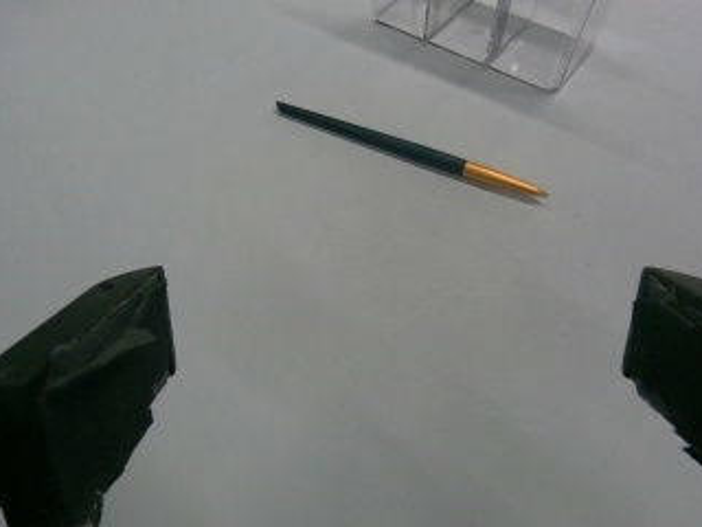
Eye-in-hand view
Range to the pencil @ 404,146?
About 239 millimetres.
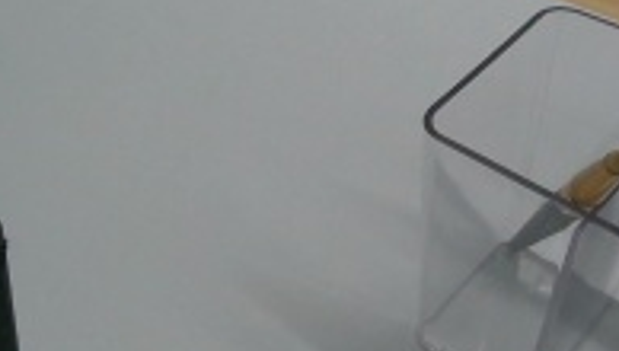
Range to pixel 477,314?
About 197 millimetres.
